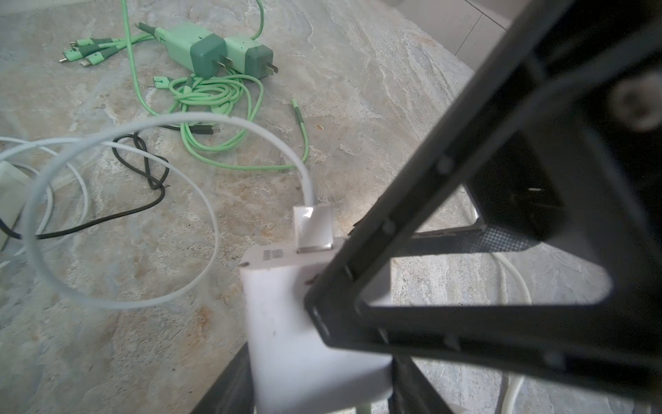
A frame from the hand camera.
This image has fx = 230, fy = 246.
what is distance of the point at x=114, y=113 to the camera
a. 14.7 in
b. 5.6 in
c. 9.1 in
c.

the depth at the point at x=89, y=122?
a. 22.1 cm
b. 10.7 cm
a.

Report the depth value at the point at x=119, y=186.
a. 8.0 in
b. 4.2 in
a.

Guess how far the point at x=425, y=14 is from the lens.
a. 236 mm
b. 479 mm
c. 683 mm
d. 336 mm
b.

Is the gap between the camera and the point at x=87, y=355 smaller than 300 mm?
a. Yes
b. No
a.

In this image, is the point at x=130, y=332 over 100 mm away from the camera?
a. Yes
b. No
a.

